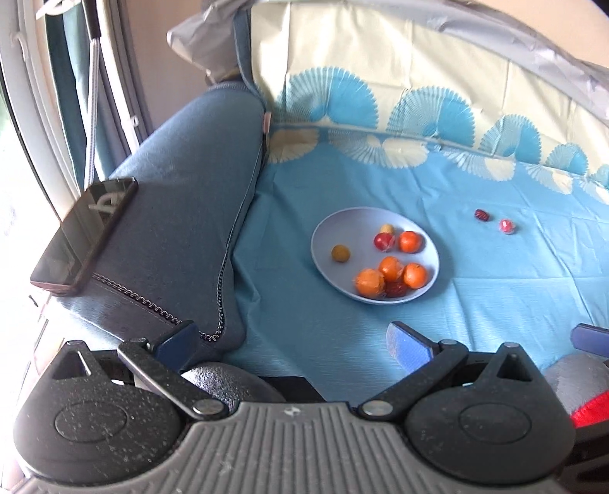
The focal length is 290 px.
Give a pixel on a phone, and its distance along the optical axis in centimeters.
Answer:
(84, 235), 22.1 centimeters

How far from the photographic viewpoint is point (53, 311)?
182mm

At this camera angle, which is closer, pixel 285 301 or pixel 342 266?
pixel 285 301

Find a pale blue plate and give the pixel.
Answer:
[330, 243]

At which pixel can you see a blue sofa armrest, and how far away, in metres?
(187,181), 0.332 metres

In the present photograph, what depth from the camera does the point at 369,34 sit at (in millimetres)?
558

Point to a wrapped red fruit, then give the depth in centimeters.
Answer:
[507,226], 47.4 centimeters

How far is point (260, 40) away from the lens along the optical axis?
0.58 meters

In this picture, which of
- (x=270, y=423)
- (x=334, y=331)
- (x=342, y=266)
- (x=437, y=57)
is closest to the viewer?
(x=270, y=423)

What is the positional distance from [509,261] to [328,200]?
0.37m

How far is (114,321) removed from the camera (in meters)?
0.19

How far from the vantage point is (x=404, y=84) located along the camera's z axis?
0.62 metres

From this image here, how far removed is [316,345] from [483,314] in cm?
25.4

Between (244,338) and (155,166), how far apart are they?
0.24 m

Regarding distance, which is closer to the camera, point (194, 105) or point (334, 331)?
point (334, 331)

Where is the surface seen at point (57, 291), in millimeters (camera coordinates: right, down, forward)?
(-210, 36, 176)

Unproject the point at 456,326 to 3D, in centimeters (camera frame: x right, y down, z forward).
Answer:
(21.1, 10.9, 34.8)

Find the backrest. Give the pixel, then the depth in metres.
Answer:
(419, 73), 0.603 metres

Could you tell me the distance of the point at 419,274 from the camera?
0.38 m

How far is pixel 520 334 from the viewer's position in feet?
1.07

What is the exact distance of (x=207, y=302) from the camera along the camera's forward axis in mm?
290

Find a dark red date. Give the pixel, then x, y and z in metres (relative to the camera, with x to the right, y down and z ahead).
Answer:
[397, 290], at (0.126, 0.058, 0.375)

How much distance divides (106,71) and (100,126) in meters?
0.17
